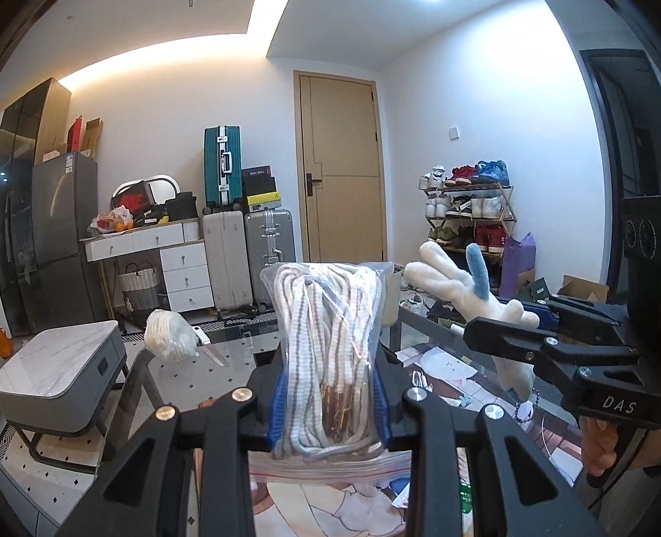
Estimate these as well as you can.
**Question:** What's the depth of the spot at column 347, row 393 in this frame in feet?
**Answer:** 0.3 ft

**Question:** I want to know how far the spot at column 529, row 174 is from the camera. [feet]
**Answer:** 4.0 ft

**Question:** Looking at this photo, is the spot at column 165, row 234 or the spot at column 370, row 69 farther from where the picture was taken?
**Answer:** The spot at column 370, row 69

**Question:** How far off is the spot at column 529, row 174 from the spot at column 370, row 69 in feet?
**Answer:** 7.0 ft

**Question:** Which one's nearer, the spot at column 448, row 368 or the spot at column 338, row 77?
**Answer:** The spot at column 448, row 368

